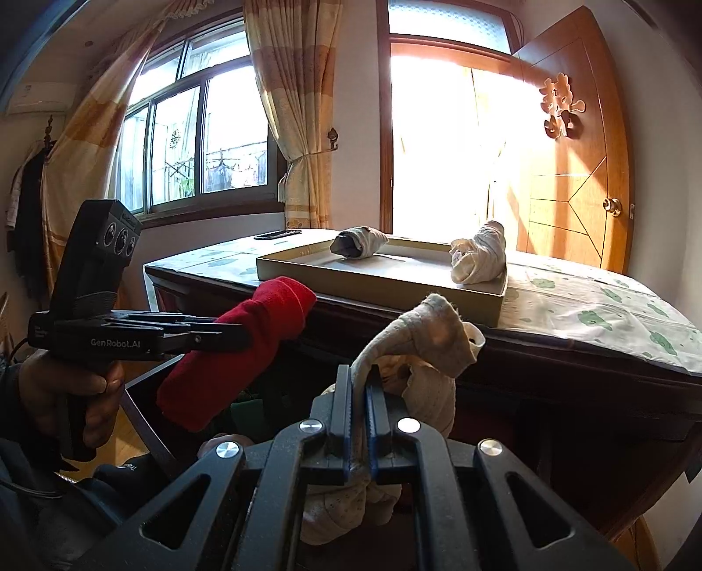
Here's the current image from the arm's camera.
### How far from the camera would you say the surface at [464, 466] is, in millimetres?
61 mm

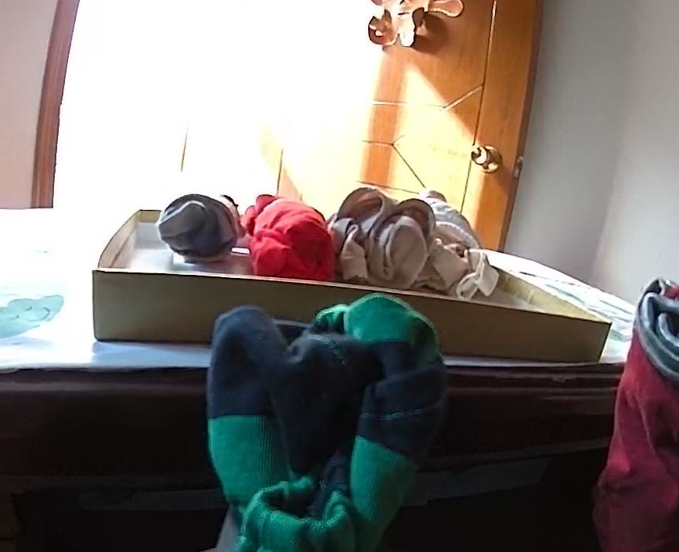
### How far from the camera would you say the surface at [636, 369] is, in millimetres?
176 mm

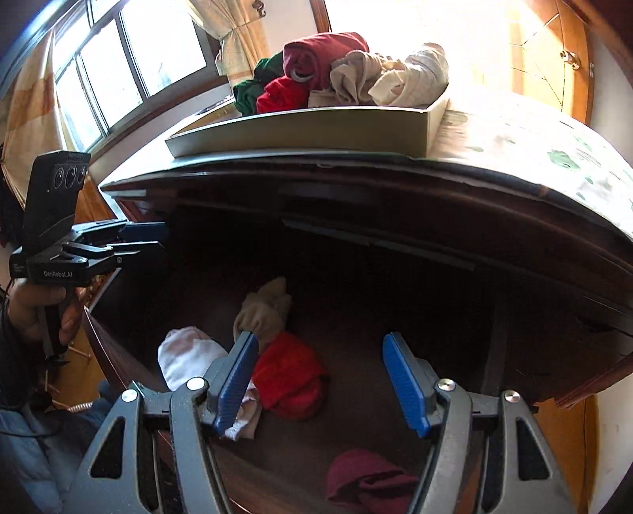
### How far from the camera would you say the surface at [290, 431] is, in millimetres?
195 mm

